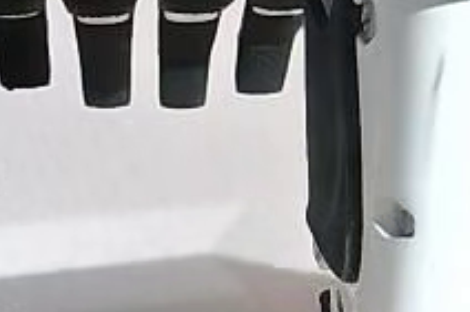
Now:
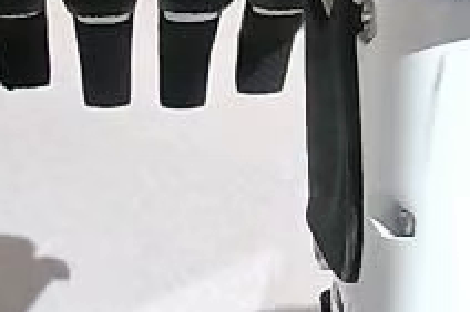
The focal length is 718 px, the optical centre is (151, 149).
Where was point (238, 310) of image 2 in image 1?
[188, 232]
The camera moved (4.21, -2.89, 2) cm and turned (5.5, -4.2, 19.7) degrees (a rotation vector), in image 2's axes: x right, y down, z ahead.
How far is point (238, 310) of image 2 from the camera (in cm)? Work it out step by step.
In image 1: (188, 232)
Lens distortion: small
With the camera's turn undone = (188, 232) rotated by (-5.5, 4.2, -19.7) degrees = (279, 275)
Parallax in x = 279 - 238 = 41 px
Pixels from centre = 279 - 151 = 128 px
Depth = (focal length * move right - pixels from centre * move ahead) / parallax = (718 * 4.21 - 128 * 2) / 41 = (3022.78 - 256) / 41 = 2766.78 / 41 = 67.5 cm
